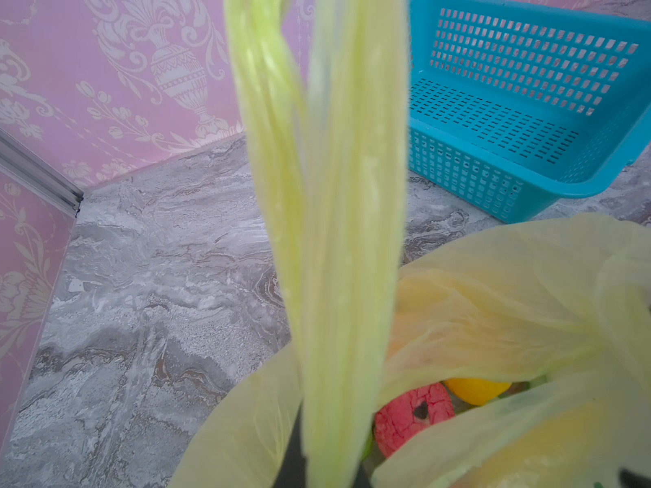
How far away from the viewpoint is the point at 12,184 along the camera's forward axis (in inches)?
18.51

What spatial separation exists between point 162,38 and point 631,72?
61.9 cm

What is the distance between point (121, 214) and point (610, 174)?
0.644 m

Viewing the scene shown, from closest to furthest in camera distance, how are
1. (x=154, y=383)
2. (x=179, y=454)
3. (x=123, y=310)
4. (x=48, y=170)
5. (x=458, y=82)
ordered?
(x=179, y=454), (x=154, y=383), (x=123, y=310), (x=458, y=82), (x=48, y=170)

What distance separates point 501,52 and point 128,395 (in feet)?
2.150

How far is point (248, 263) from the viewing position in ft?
1.235

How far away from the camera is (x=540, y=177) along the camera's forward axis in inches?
9.20

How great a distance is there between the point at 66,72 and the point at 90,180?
207 mm

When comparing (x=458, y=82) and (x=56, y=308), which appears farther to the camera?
(x=458, y=82)

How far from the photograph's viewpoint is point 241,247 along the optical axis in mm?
392

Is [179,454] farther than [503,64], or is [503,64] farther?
[503,64]

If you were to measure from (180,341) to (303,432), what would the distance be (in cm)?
33.1

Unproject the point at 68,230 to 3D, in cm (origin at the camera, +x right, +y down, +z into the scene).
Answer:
(-52.2, -2.5, 54.9)

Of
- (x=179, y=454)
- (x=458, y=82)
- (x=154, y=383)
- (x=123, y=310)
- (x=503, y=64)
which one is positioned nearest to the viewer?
(x=179, y=454)

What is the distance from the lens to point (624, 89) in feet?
1.079

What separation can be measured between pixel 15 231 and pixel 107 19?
35.9 cm

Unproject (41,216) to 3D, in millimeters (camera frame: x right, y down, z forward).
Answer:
(-530, -49, 504)

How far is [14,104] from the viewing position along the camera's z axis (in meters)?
0.425

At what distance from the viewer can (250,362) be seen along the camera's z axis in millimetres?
311

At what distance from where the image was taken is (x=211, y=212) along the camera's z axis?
0.437m

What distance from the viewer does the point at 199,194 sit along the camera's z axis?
46.3 centimetres

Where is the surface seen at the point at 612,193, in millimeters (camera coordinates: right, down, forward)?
(339, -56, 326)

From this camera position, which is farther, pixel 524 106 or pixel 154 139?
pixel 154 139
